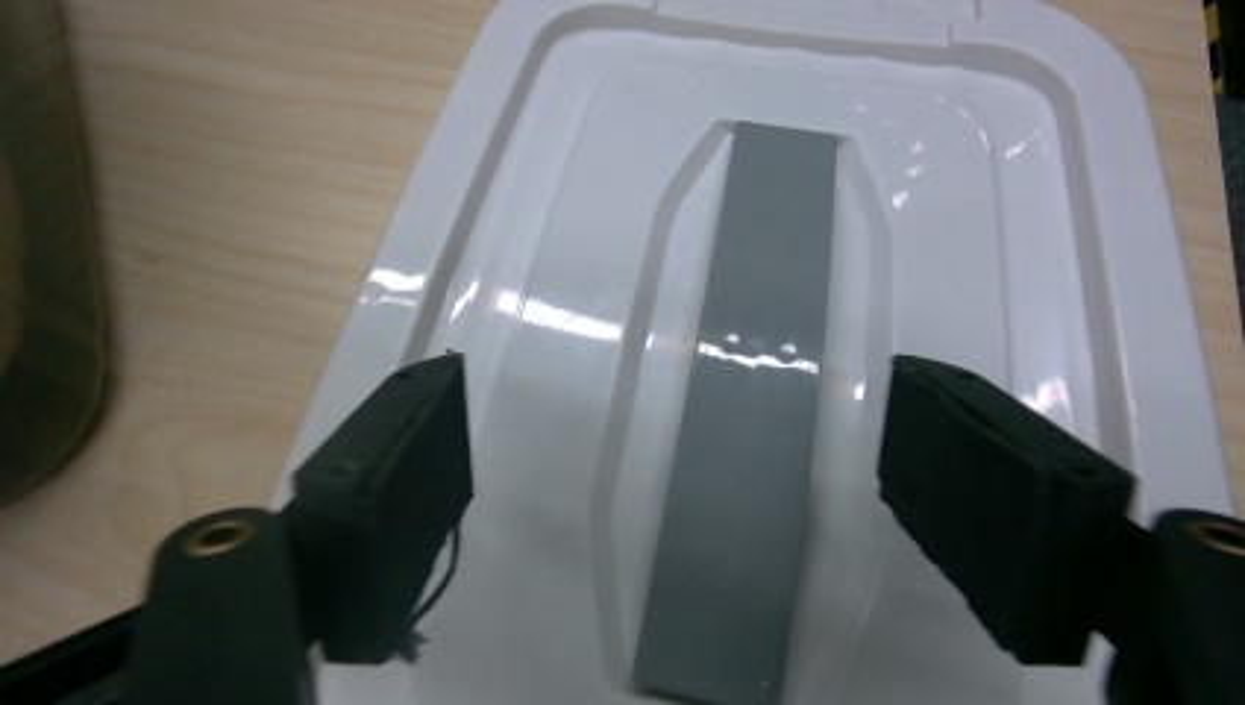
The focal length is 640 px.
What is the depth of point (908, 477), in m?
0.09
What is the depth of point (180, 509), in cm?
13.4
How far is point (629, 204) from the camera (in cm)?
16.0
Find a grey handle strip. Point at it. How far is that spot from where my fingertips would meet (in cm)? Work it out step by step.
Where the fingertips would meet: pixel (671, 401), depth ≈ 11.2 cm
Grey handle strip: pixel (712, 656), depth ≈ 11.7 cm
Forward = object depth − fingertip depth = 11.7 − 11.2 = 0.5 cm
Right of the fingertips ≈ 0.8 cm
Down from the fingertips ≈ 4.8 cm
Distance = √(forward² + right² + down²) = √(0.5² + 0.8² + 4.8²) = 4.9 cm
